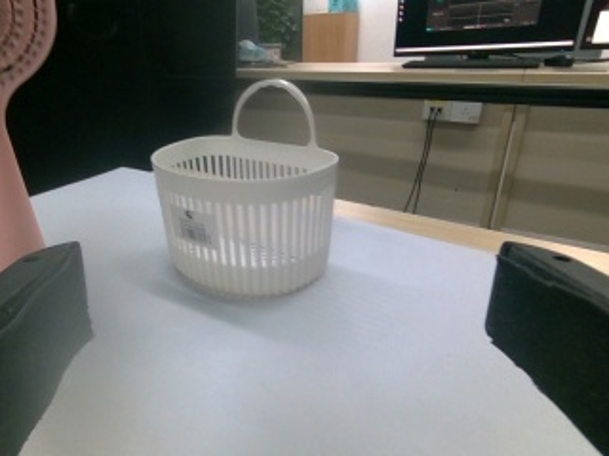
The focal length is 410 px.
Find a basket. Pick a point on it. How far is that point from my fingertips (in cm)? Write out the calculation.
Where the fingertips would meet: at (281, 258), depth ≈ 11.2 cm
Basket: at (244, 189), depth ≈ 28.3 cm
Forward = object depth − fingertip depth = 28.3 − 11.2 = 17.1 cm
Right of the fingertips ≈ -1.1 cm
Down from the fingertips ≈ -3.5 cm
Straight-line distance = √(forward² + right² + down²) = √(17.1² + (-1.1)² + (-3.5)²) = 17.5 cm
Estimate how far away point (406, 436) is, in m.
0.21
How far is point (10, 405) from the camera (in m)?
0.06
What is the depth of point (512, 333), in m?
0.08
